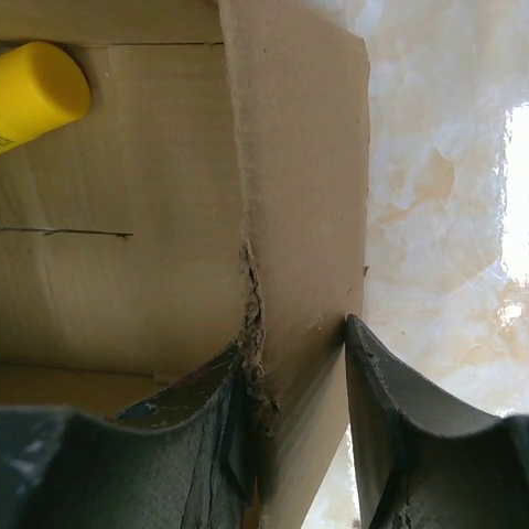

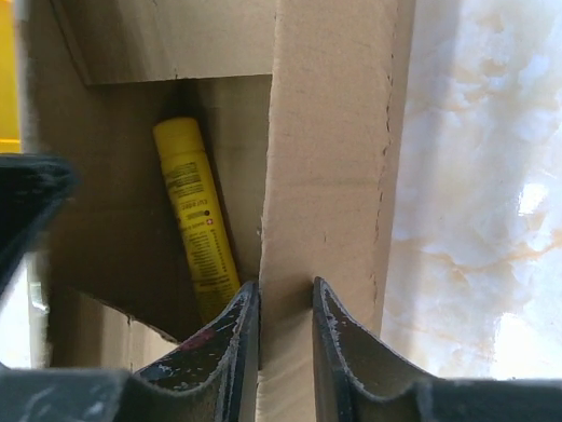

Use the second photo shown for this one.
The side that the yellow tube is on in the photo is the left.
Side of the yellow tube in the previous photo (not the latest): left.
